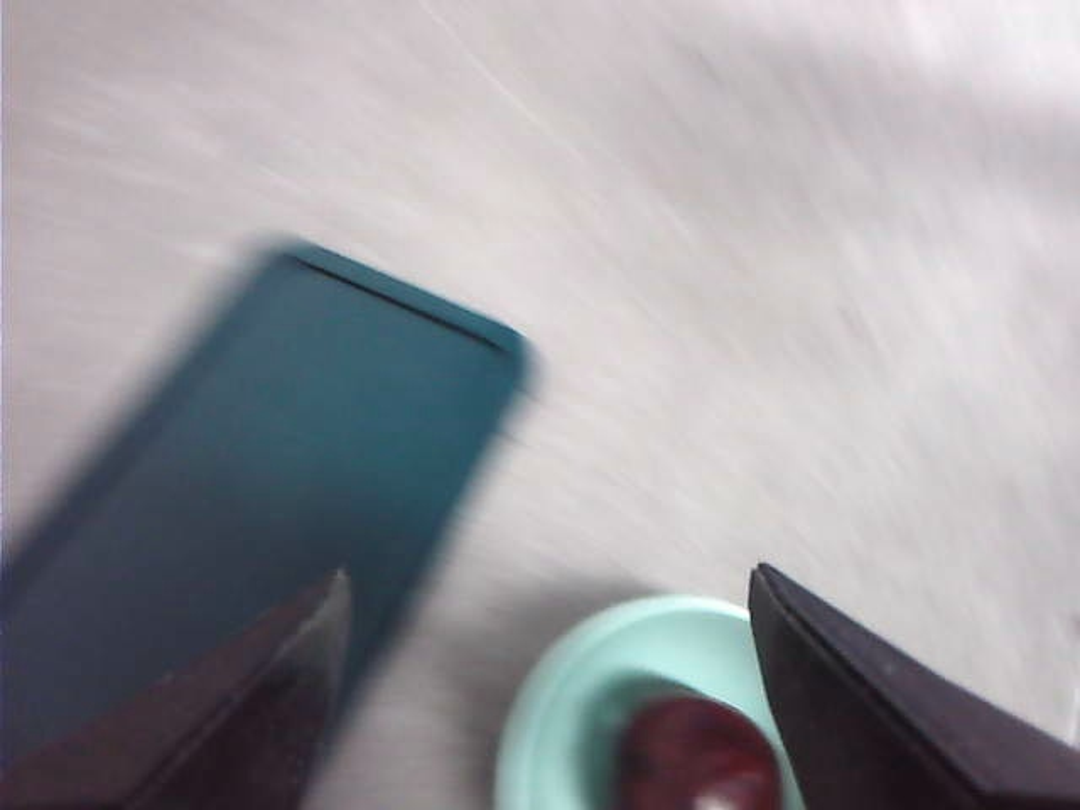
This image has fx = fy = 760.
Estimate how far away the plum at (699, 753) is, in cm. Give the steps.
Physical span ≈ 5.2 cm
Edge pixels: (620, 753), (773, 753)
Span in pixels = 773 − 620 = 153 px
Distance from the camera = focal length × physical span / span in pixels = 760 × 5.2 / 153 = 25.8 cm
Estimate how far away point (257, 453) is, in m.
0.343
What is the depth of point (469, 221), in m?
0.412
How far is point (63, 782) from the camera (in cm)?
7.0
